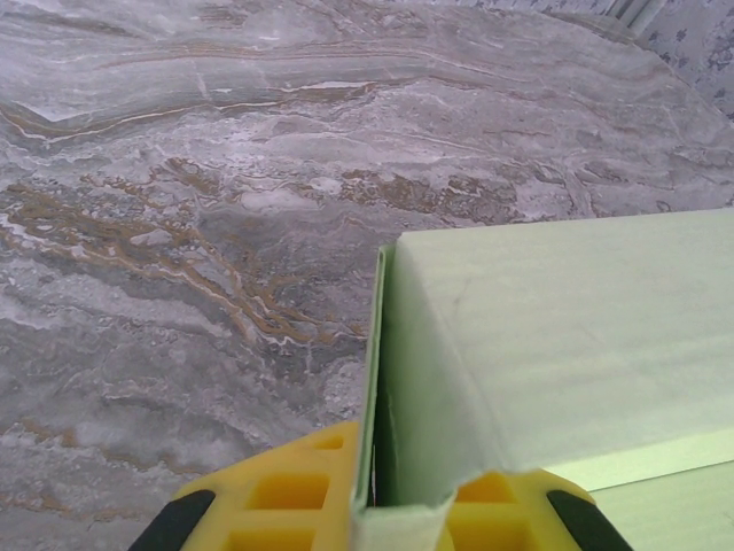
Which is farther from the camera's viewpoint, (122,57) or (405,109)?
(405,109)

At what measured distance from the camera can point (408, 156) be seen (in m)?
0.283

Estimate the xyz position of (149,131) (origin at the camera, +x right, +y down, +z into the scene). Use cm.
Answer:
(-11.6, -7.5, 23.2)

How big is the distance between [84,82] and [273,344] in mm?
179

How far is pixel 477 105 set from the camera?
34.3 cm

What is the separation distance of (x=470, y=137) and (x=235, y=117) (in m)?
0.159

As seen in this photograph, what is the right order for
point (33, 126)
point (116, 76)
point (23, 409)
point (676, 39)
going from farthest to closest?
point (676, 39) > point (116, 76) > point (33, 126) > point (23, 409)

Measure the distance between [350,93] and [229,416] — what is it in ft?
0.734

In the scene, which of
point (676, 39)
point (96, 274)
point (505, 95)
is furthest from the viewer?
point (676, 39)

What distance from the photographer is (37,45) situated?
24.1 cm

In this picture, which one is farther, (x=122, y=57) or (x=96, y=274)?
(x=122, y=57)

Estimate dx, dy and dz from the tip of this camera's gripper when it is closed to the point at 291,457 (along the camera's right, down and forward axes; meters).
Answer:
(-0.014, -0.006, -0.020)

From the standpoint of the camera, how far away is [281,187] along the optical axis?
238 mm

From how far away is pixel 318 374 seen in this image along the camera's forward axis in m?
0.188

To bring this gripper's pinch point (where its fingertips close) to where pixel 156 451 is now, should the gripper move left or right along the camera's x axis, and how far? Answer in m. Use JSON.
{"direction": "left", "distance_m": 0.076}

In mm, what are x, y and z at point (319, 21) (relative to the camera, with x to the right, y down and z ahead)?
(-41, -194, 341)

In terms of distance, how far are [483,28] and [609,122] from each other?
146mm

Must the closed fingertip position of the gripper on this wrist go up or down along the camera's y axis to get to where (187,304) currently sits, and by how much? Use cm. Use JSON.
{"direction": "up", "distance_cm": 2.3}

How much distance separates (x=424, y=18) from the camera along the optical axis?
39.6cm

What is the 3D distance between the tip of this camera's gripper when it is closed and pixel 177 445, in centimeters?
9.9

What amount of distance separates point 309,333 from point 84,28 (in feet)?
0.750

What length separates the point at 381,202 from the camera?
0.254 metres

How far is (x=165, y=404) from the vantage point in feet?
0.538

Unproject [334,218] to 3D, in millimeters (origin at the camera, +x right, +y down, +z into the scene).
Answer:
(-20, -30, 237)

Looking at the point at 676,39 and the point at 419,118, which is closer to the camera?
the point at 419,118

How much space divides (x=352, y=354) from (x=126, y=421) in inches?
3.53

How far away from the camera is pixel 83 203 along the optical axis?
19.8 cm
